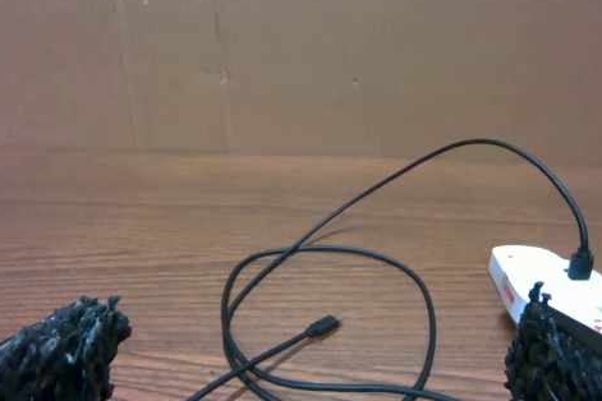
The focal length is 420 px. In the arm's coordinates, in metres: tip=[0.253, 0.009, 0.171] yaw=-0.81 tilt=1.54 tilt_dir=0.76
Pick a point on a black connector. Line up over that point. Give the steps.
Black connector: at (582, 261)
Spot straight below the gripper: below the picture
Gap right in the picture ≈ 0.184 m
Gap up in the picture ≈ 0.163 m
Picture right, in the arm's axes = (cos(yaw), sin(yaw)) = (cos(-0.81), sin(-0.81)) = (0.689, -0.724)
Picture up, in the arm's axes = (-sin(yaw), cos(yaw)) = (0.724, 0.689)
Move = gap right * picture right + gap up * picture up = 0.184 * (0.689, -0.724) + 0.163 * (0.724, 0.689) = (0.245, -0.021) m
Goal = tip + move = (0.253, 0.009) + (0.245, -0.021) = (0.498, -0.012) m
Length of the move = sqrt(0.245^2 + (-0.021)^2) = 0.246 m
Lined up before moving (within 0.02 m)? 0.246 >= 0.02, so no
